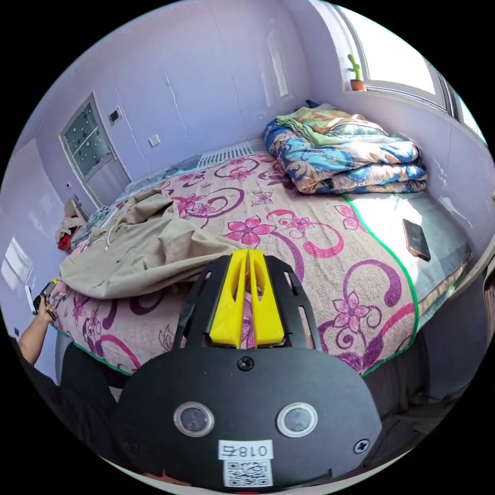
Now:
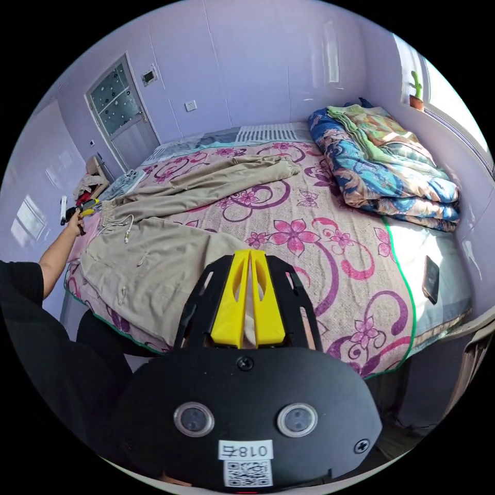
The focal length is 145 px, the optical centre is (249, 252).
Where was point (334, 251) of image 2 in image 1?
[293, 236]
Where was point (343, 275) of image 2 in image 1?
[307, 256]
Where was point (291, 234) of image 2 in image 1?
[245, 231]
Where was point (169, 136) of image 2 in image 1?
[138, 173]
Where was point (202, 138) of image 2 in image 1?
[168, 170]
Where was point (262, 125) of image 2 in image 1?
[221, 148]
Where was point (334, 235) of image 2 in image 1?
[291, 222]
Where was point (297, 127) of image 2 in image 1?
[253, 143]
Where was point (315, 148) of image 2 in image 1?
[269, 155]
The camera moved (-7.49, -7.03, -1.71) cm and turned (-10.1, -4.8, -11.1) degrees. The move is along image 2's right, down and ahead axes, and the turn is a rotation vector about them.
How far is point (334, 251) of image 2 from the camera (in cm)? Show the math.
In image 1: (293, 236)
Lens distortion: too large to triangulate
Depth ≈ 33.8 cm
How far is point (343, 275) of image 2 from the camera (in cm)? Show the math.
In image 1: (307, 256)
Lens distortion: too large to triangulate
Depth ≈ 30.5 cm
